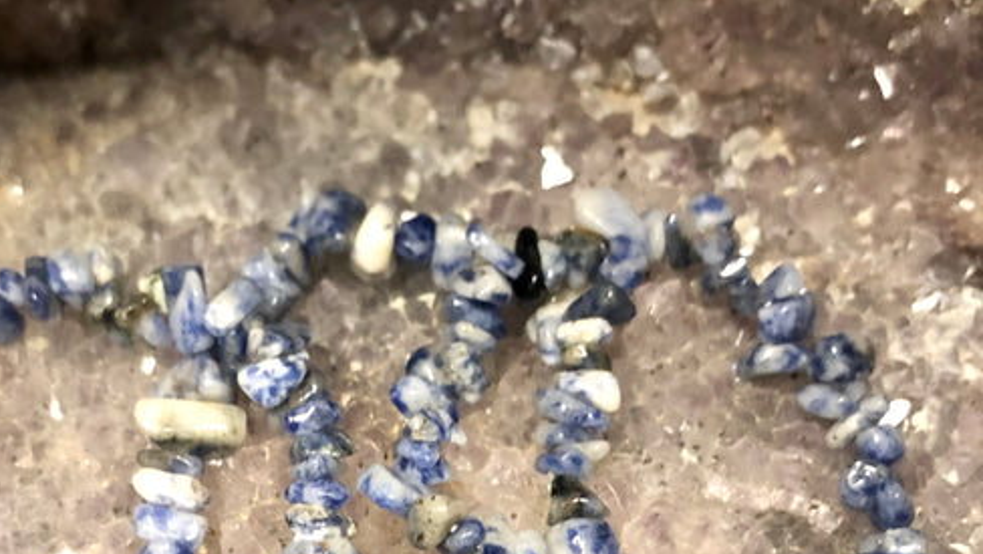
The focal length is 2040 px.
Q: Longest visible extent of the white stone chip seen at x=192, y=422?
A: Approximately 0.5 inches.
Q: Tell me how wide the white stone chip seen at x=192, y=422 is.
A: Approximately 0.2 inches.
